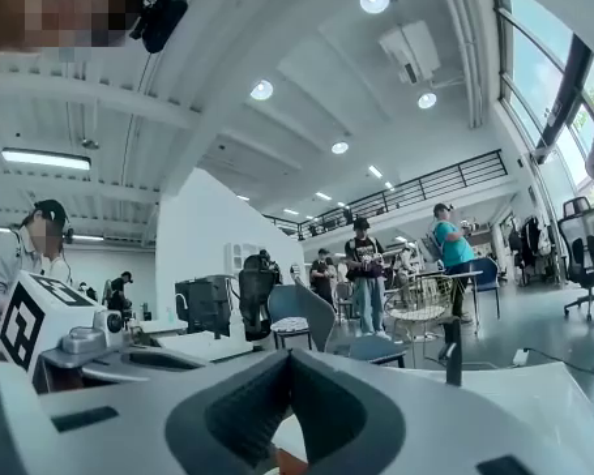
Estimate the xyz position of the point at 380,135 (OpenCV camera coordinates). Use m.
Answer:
(2.752, -3.416, 5.947)

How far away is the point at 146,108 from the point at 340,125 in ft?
19.230

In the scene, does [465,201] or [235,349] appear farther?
[465,201]

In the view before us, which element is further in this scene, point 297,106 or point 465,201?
point 297,106

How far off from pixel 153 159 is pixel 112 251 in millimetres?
2931

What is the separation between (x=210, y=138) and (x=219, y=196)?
2.430m

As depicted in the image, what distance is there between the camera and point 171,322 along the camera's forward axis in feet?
6.304

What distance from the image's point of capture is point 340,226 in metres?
6.680

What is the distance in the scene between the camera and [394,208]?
5.771 meters

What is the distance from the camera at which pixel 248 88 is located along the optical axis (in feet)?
4.397

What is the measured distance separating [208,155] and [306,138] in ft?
10.961

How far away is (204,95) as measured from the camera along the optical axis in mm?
1522

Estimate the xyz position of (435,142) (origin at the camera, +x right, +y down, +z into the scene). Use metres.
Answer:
(4.032, -2.830, 4.882)

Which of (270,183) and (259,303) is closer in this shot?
(259,303)

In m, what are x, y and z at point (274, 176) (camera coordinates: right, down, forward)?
(-0.890, -2.478, 7.859)

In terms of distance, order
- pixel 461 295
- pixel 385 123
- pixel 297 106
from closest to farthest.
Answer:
pixel 461 295 < pixel 297 106 < pixel 385 123

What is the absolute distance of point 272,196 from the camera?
8.170 meters

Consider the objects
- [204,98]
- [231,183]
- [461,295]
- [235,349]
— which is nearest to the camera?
[235,349]

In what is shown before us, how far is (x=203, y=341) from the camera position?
1100mm

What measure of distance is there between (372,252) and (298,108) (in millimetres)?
4950

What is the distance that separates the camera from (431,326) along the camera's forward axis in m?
2.085

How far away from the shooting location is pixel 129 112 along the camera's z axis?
1255 mm

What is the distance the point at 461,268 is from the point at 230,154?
688.3cm
